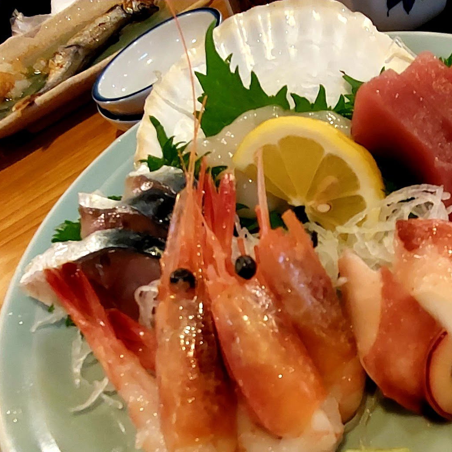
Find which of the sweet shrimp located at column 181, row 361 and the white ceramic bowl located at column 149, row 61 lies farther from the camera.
The white ceramic bowl
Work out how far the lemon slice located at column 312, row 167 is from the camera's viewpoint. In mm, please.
297 mm
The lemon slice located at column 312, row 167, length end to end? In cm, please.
5.4 cm
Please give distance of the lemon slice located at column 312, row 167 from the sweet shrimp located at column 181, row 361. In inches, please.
3.4 in
